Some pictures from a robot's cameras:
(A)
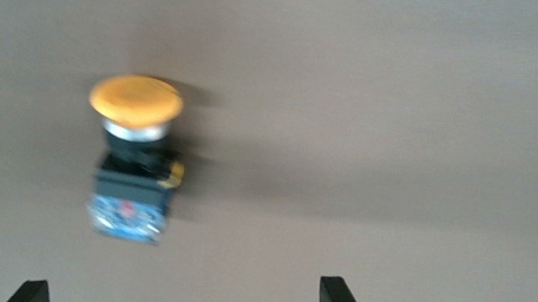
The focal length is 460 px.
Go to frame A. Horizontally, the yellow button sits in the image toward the left.
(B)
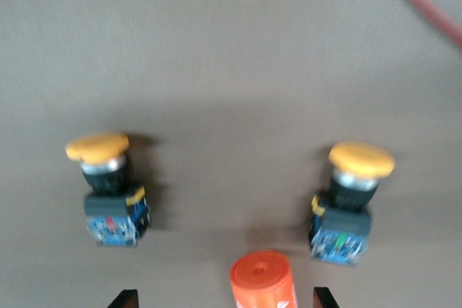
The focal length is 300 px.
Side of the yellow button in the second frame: right.
